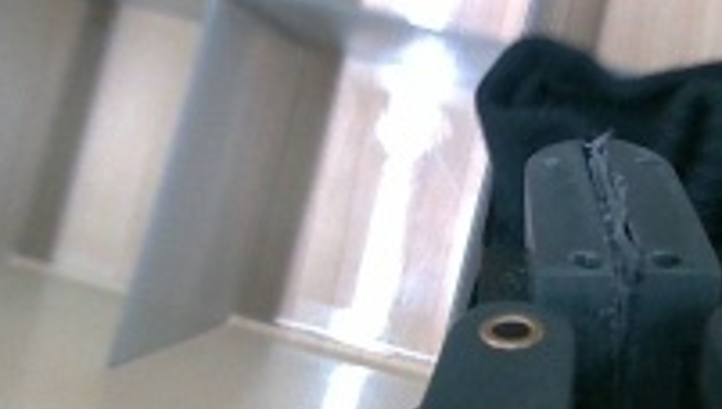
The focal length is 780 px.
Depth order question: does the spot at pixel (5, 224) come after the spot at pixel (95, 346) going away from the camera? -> yes
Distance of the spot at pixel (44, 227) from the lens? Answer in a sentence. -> Looking through the camera, the spot at pixel (44, 227) is about 21.4 cm away.
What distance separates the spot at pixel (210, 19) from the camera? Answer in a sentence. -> The z-distance from the camera to the spot at pixel (210, 19) is 15.0 cm.
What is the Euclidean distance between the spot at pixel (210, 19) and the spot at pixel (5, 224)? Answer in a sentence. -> The 3D distance between the spot at pixel (210, 19) and the spot at pixel (5, 224) comes to 9.1 cm.
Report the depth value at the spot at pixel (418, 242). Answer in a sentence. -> The distance from the camera to the spot at pixel (418, 242) is 19.0 cm.
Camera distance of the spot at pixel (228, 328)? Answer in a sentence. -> Seen from the camera, the spot at pixel (228, 328) lies at a depth of 19.5 cm.
